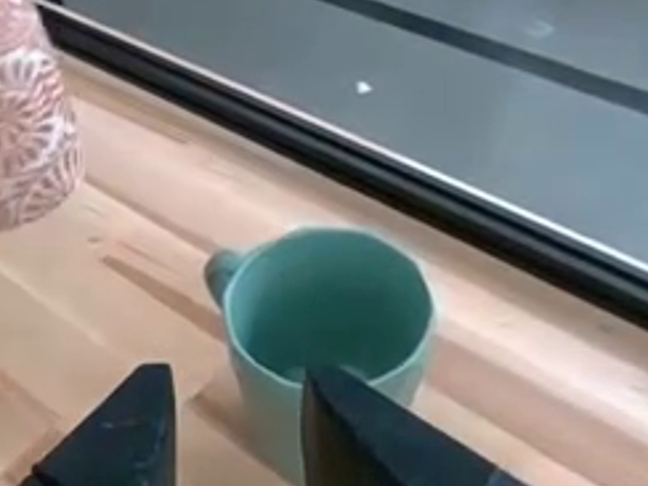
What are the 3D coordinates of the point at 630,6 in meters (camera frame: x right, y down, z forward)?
(0.710, -0.563, 2.226)

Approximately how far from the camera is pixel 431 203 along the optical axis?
0.536 m

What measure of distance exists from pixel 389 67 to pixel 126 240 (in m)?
1.615

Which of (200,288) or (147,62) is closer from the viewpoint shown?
(200,288)

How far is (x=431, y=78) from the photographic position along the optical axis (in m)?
2.040

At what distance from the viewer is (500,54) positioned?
2101mm

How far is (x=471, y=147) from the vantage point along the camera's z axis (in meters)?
1.865

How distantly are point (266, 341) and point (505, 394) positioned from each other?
125 millimetres

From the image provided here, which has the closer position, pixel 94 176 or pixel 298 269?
pixel 298 269

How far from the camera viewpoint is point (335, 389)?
99mm

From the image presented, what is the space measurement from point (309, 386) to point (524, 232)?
42.9cm

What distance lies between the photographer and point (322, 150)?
0.569m

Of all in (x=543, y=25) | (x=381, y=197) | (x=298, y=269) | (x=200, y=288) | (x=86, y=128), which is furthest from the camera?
(x=543, y=25)

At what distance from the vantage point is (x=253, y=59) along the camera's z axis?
2111 mm

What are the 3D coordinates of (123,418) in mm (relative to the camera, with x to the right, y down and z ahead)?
(-20, 18, 85)

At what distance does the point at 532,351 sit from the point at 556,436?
0.165ft

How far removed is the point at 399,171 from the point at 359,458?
1.571ft

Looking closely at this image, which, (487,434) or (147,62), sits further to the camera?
(147,62)

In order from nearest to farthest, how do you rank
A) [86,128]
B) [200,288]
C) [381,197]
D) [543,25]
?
[200,288], [381,197], [86,128], [543,25]

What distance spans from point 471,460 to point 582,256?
44.5 centimetres

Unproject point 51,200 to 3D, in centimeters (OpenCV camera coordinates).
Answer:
(-12.2, -1.9, 37.3)

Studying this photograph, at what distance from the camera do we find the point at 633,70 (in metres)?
2.046

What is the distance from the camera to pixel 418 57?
2101 mm
